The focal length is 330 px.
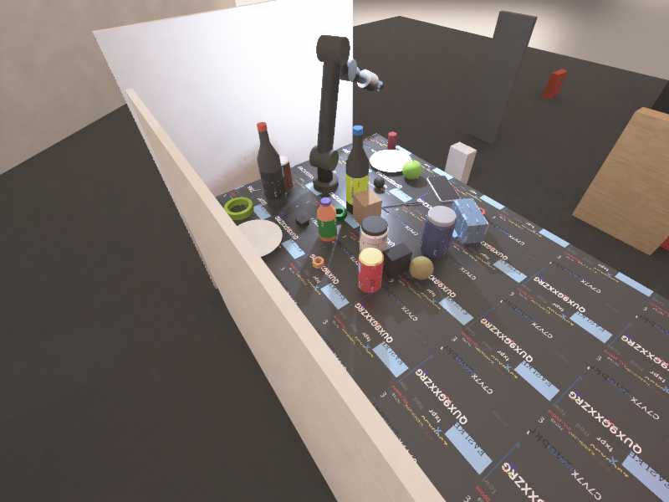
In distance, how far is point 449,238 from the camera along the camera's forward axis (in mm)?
968

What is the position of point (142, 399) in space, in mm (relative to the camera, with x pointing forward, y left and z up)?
(1448, 832, -644)

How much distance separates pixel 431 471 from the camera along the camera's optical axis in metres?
0.642

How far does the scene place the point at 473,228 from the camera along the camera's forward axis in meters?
1.013

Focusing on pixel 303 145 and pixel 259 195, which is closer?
pixel 259 195

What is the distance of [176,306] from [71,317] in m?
0.547

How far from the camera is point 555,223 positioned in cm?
211.7

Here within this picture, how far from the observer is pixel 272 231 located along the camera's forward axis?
1120 mm

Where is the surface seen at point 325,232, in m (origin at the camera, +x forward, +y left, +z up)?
(1.061, 0.028, 0.060)

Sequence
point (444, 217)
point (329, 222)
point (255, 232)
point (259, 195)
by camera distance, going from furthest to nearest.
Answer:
point (259, 195) > point (255, 232) > point (329, 222) > point (444, 217)

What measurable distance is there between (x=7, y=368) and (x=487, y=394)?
2067 mm

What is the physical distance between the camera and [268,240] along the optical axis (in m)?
1.098

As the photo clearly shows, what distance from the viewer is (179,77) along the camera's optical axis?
3.819 ft

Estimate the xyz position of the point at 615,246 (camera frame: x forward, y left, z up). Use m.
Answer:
(1.964, -1.651, 0.027)

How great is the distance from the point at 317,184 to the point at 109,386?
1296mm

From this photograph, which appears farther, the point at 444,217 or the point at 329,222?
the point at 329,222

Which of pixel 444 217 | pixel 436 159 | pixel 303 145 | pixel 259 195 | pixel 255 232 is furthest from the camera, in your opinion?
pixel 436 159

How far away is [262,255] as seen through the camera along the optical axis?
1.032 meters

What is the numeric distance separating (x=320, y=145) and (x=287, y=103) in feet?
1.401

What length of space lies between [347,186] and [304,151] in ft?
2.098

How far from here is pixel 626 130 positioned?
1739mm

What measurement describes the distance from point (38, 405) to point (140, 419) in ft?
1.561

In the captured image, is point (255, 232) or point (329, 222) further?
point (255, 232)
